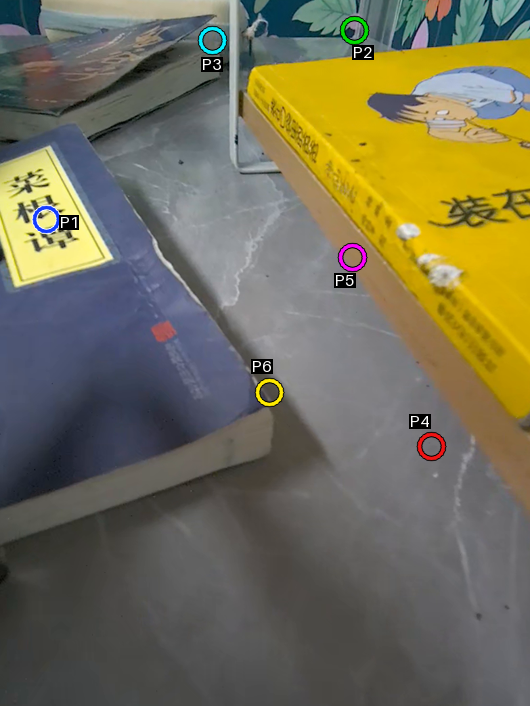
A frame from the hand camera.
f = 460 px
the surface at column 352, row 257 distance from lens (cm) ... 13.8
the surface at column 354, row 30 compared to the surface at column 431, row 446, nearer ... surface at column 431, row 446
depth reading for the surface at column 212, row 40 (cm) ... 42.1
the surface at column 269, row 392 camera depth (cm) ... 13.6
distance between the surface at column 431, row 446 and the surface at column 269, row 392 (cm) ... 4.5
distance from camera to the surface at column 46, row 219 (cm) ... 16.3
